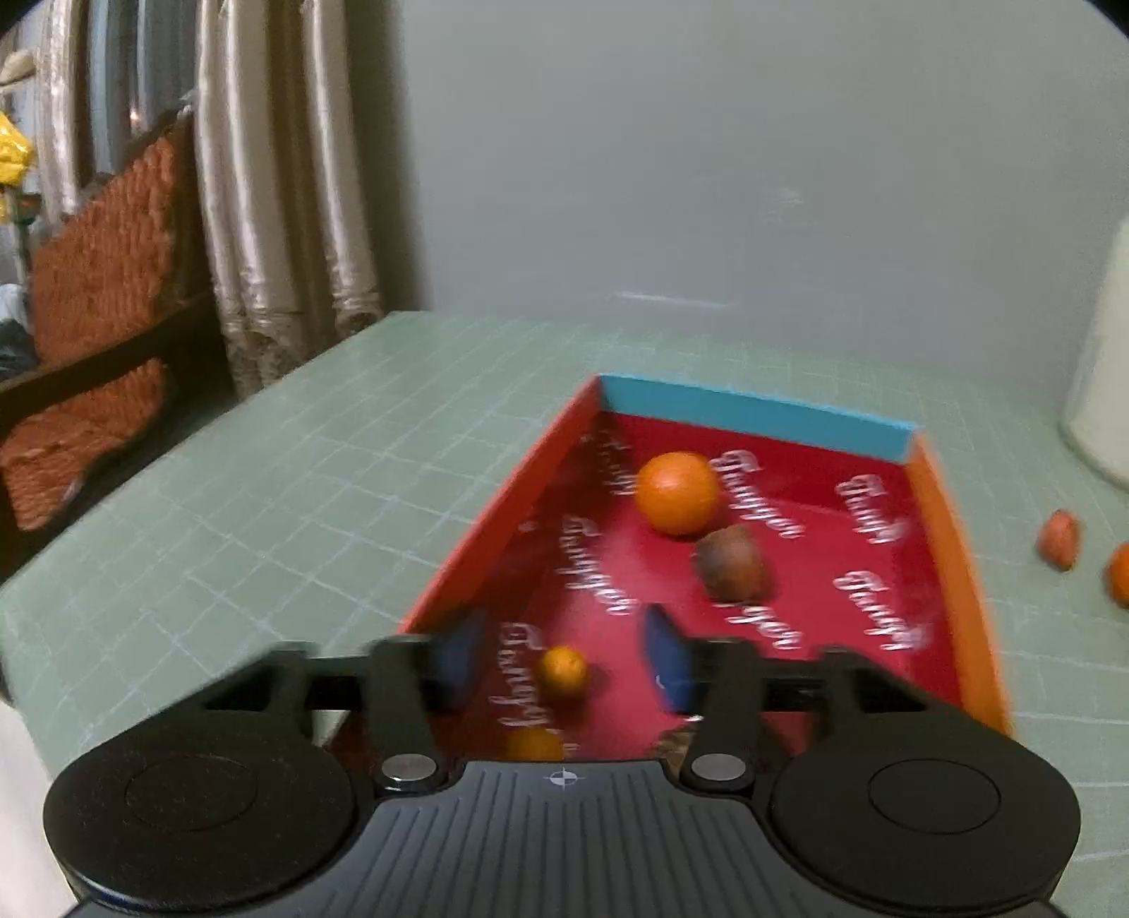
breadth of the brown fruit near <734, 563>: 2.6 cm
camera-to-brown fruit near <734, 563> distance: 19.2 cm
